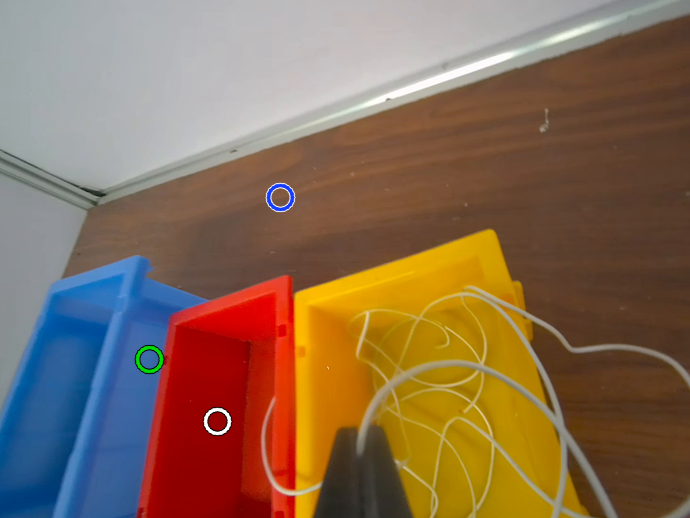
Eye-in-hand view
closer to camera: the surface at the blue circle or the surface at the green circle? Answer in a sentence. The surface at the blue circle and the surface at the green circle differ in depth, and the closer of them is the surface at the green circle.
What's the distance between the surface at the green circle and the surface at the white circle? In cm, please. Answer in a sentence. distance from the surface at the green circle to the surface at the white circle is roughly 7.0 centimetres
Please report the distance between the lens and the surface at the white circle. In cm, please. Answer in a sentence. Looking through the camera, the surface at the white circle is about 25.0 centimetres away.
